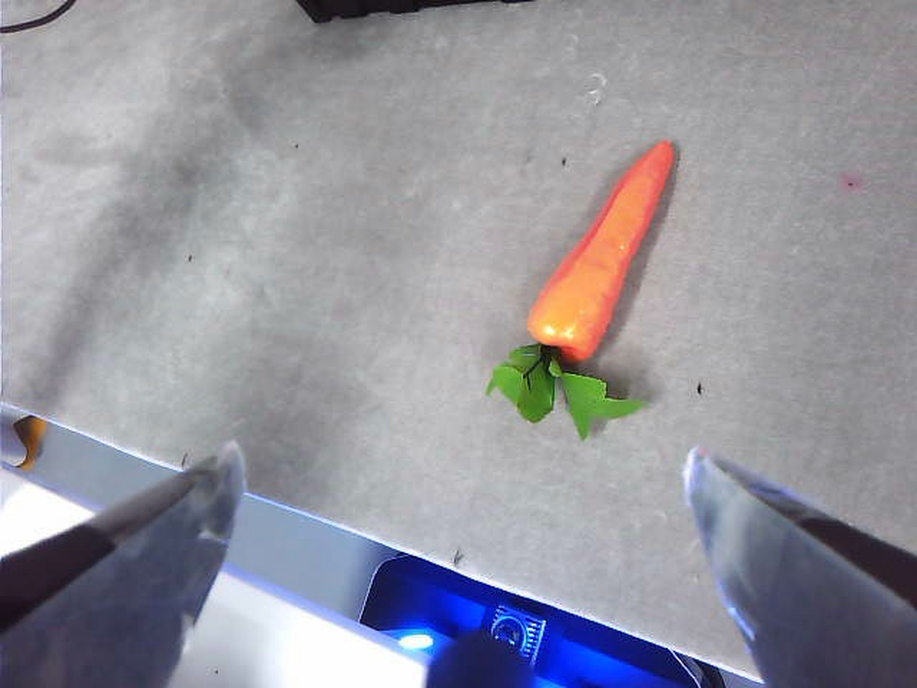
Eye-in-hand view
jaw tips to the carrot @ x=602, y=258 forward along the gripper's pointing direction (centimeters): 23
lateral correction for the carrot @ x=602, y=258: right
